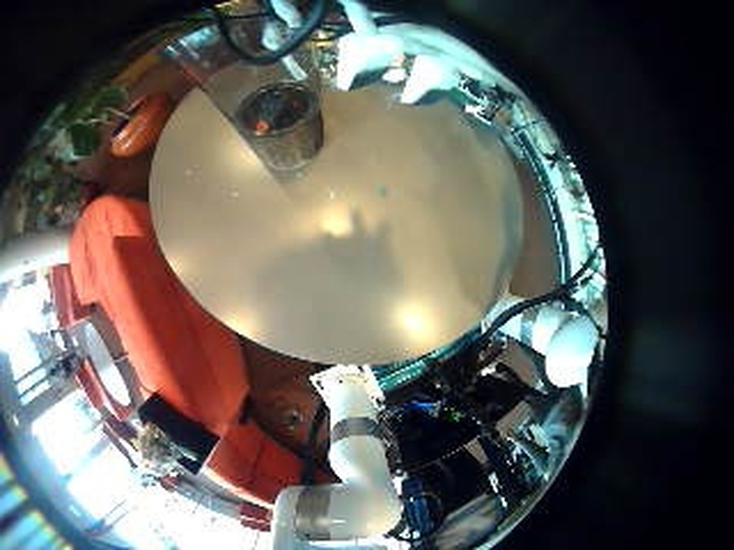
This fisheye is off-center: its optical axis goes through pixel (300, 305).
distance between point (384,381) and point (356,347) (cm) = 19
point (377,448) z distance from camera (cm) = 20
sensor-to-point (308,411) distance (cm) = 118
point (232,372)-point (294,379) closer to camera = point (232,372)
